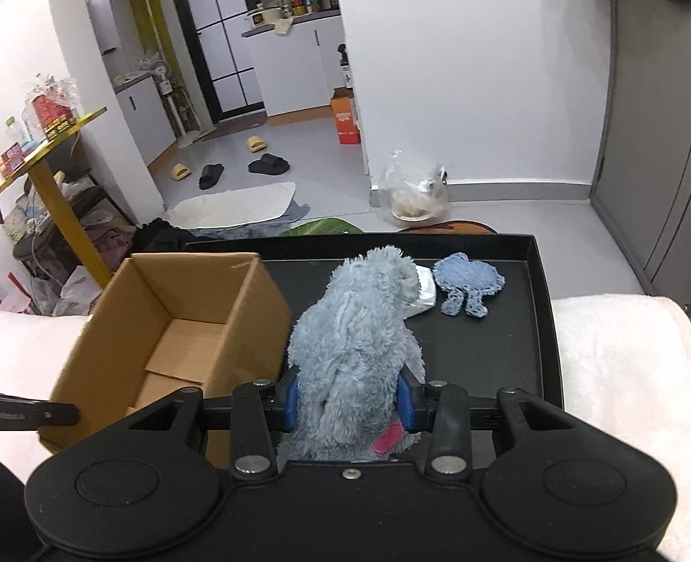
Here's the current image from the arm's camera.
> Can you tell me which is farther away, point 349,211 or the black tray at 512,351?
Point 349,211 is further.
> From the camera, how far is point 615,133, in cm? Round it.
Its depth is about 81 cm.
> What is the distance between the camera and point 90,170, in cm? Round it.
Around 107 cm.
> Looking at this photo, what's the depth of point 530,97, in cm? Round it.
I'd estimate 87 cm.
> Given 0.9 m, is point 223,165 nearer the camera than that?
No.
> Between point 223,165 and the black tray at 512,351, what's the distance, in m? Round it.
Roughly 2.02 m.
